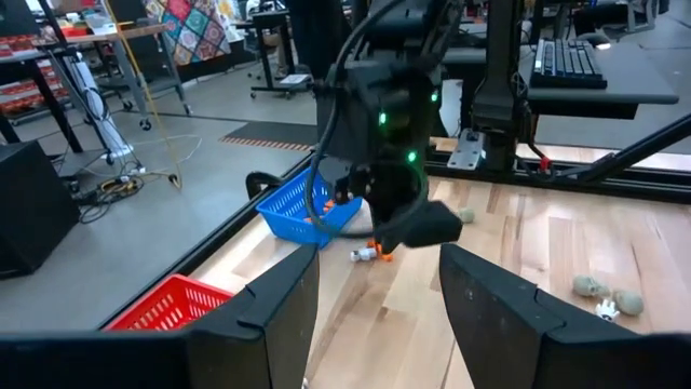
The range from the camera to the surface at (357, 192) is 343 mm.
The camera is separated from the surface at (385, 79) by 279 mm.
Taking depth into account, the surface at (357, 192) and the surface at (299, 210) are 266 mm apart.
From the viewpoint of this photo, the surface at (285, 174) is 684 mm away.
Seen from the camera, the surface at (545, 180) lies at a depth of 567 mm.
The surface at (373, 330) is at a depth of 380 mm.
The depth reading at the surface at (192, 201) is 2409 mm.
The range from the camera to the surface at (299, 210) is 592 mm.
